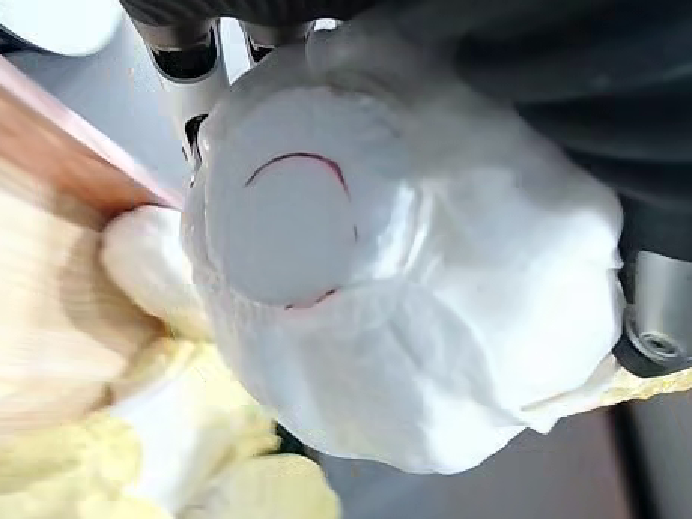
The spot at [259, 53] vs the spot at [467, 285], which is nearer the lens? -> The spot at [467, 285].
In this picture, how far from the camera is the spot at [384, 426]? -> 7.9 centimetres.
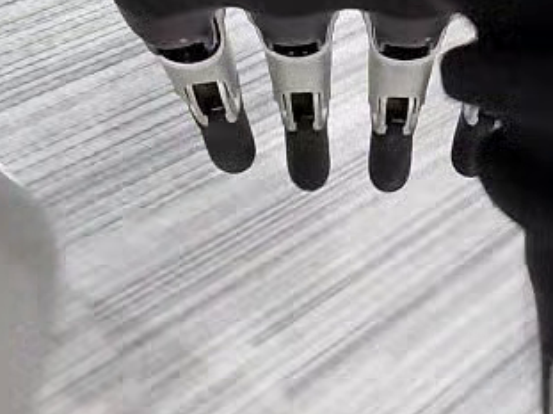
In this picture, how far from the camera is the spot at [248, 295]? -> 59.6 centimetres.
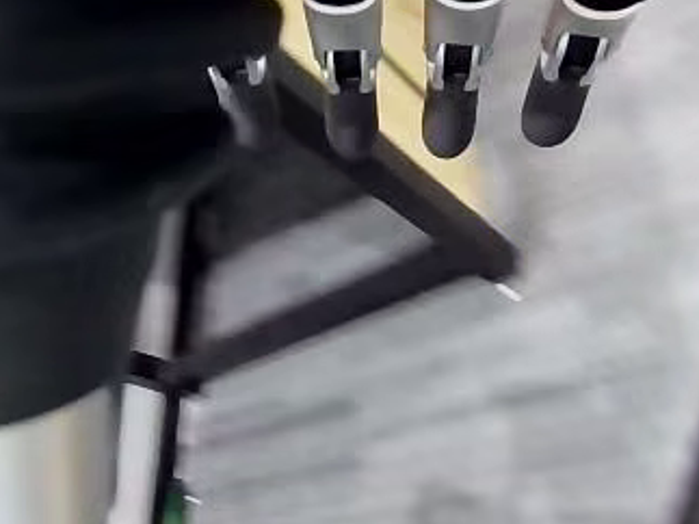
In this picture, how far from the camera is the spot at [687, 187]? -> 69.2 centimetres.
